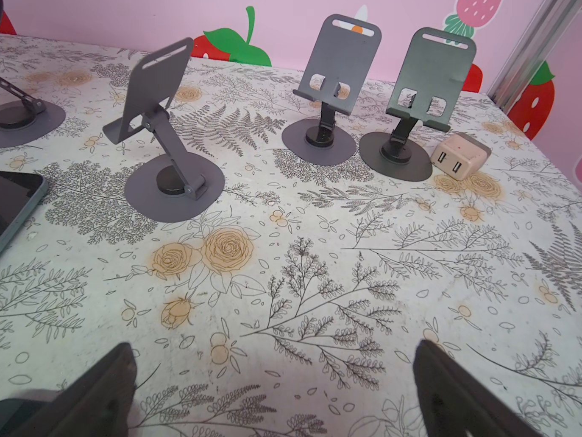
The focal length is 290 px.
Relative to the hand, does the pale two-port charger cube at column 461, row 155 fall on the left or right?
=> That's right.
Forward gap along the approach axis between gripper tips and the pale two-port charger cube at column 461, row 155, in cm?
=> 22.0 cm in the pointing direction.
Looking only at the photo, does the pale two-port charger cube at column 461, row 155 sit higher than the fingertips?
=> Yes.
